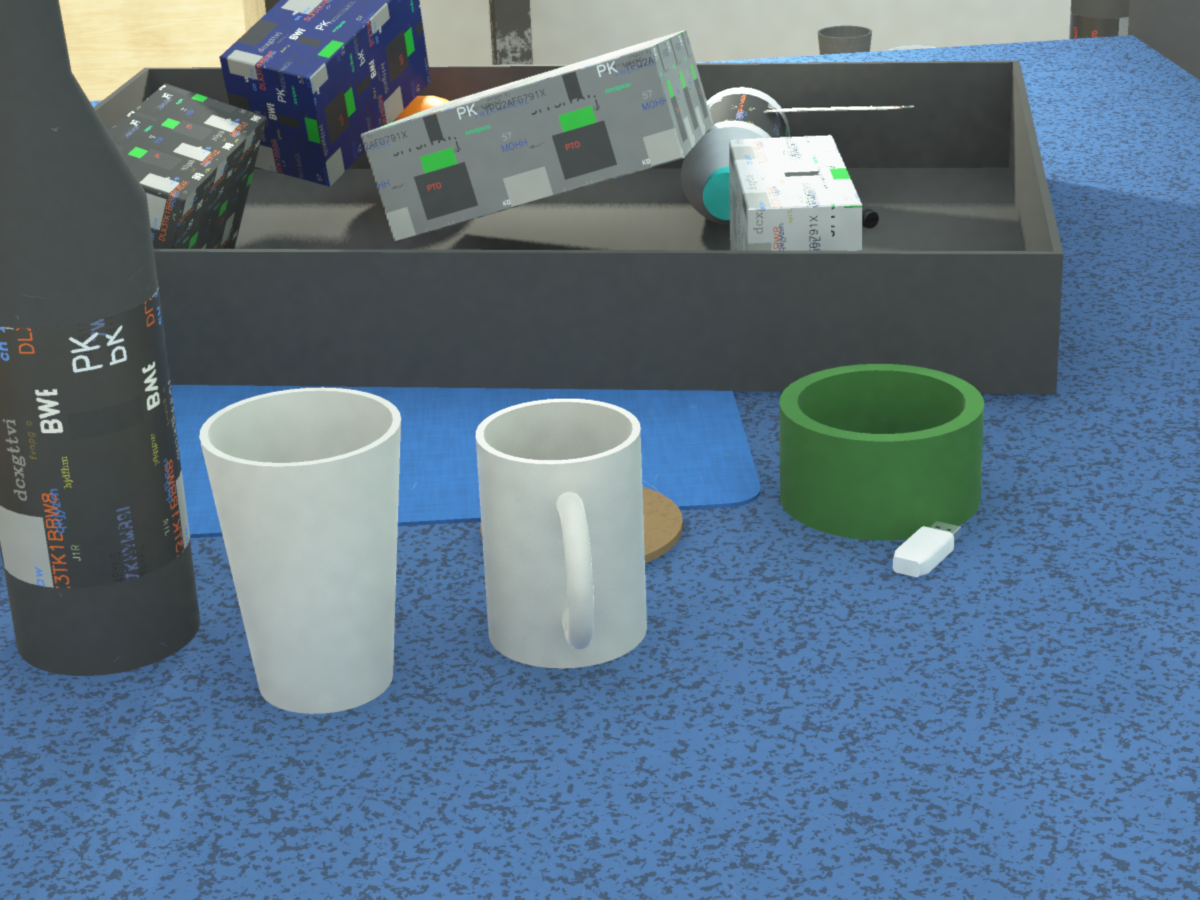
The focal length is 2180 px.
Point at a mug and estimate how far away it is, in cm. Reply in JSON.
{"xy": [562, 531], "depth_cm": 82.2}
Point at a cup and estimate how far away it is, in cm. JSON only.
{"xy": [311, 539], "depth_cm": 80.7}
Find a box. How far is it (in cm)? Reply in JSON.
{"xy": [326, 79], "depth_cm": 131.8}
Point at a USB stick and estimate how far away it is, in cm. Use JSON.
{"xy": [925, 549], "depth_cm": 93.4}
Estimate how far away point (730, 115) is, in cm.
137.1
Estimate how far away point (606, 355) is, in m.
1.128
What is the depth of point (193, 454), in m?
1.078
